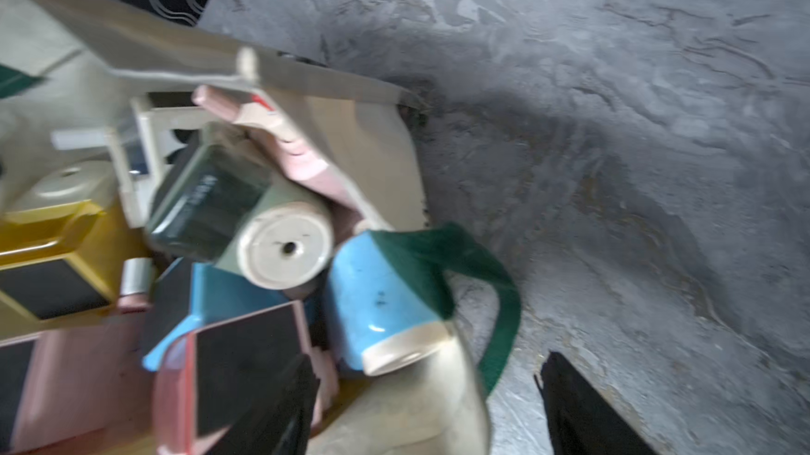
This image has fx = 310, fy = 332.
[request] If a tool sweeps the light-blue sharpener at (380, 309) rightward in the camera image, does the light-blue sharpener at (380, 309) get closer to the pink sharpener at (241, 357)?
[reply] No.
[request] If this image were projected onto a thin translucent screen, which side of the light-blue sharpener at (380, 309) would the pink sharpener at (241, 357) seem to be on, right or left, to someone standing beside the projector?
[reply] Left.
